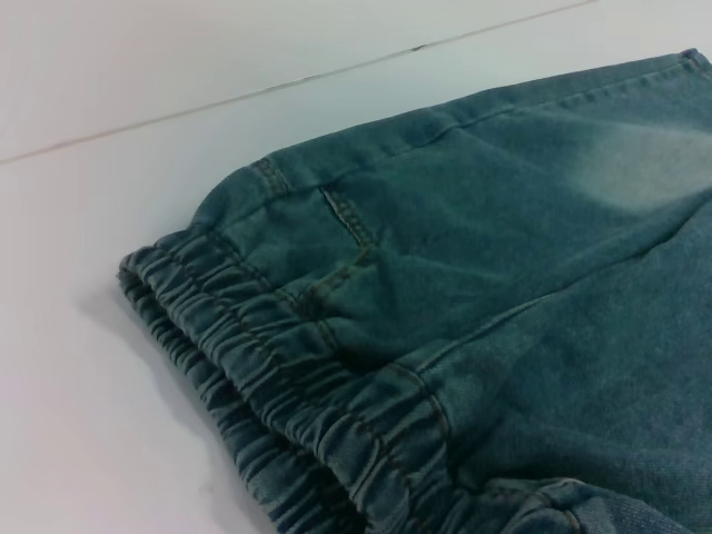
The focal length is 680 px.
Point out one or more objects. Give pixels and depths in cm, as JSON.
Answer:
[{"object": "waist", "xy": [279, 388], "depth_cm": 24.4}]

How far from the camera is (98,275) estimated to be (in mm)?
302

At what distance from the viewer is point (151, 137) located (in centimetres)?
39.3

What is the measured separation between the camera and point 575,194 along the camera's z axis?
386mm

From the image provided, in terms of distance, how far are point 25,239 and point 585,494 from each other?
0.259 metres

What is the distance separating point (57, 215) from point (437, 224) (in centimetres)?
18.7

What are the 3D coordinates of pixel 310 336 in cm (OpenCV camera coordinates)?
(-1.5, 2.6, 26.3)

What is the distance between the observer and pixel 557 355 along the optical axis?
10.89 inches

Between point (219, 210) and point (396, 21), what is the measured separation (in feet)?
1.095

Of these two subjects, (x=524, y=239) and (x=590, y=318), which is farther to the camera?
(x=524, y=239)

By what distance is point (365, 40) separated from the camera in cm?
53.7

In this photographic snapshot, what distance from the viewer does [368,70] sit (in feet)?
1.627

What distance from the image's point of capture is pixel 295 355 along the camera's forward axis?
0.838 ft

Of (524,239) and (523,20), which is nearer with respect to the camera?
(524,239)

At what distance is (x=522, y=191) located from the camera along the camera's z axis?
381mm

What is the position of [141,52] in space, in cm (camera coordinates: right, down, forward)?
(-14.4, -15.2, 47.6)

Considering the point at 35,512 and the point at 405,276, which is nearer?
the point at 35,512

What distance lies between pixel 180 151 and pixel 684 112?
35.1 cm
